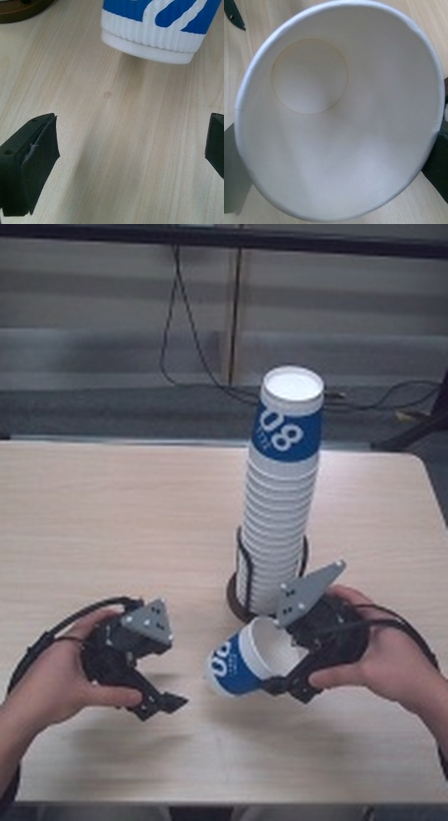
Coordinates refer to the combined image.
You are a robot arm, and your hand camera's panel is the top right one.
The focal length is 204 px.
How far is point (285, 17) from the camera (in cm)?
22.2
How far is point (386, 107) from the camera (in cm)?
10.4
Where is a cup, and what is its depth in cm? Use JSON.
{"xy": [340, 112], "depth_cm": 15.1}
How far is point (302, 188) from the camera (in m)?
0.084
